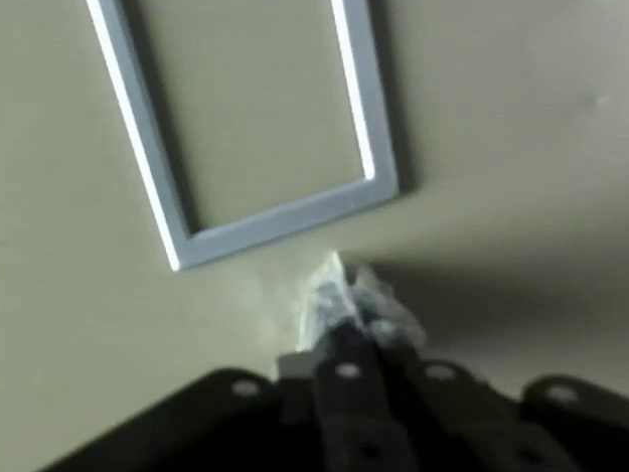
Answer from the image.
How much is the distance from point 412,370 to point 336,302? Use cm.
Approximately 3.3 centimeters.

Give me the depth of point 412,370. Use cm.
Somewhere near 13.2 centimeters.

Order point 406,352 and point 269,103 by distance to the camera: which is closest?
It looks like point 406,352 is nearer.

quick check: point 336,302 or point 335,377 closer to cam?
Point 335,377.

